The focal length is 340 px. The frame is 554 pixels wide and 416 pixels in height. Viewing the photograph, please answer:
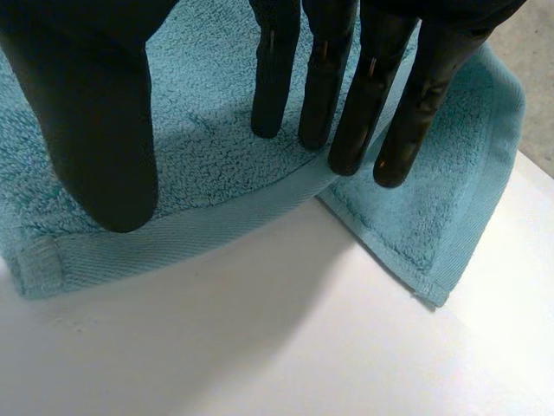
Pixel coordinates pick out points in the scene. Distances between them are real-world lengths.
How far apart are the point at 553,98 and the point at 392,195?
1.761ft

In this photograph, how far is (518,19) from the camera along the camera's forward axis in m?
0.525

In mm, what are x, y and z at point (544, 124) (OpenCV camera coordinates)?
(441, -131, 549)

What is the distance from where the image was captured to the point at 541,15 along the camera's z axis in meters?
0.510

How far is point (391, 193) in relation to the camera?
0.615ft

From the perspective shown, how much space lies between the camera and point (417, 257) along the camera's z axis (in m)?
0.171

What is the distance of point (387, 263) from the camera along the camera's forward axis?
0.553 feet

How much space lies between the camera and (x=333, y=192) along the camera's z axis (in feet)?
0.586

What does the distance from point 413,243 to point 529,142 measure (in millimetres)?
547

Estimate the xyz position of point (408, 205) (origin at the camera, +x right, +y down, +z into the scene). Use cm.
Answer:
(7.3, 0.0, 18.6)

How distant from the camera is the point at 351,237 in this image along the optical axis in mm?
172

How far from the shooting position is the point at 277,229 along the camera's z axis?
0.506 feet

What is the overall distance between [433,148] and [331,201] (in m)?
0.072

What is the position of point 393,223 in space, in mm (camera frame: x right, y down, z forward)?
(63, 10, 180)

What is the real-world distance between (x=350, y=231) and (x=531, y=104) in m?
0.565

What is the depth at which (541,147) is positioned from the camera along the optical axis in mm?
562
